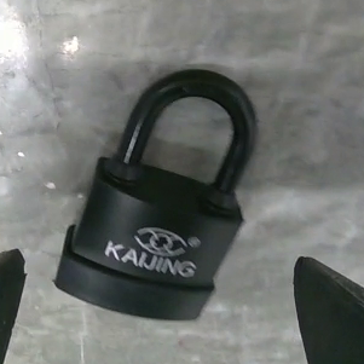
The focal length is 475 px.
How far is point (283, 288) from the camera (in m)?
0.209
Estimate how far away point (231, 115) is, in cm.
14.7
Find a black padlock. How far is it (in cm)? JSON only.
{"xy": [160, 217], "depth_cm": 15.2}
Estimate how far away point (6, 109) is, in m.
0.155
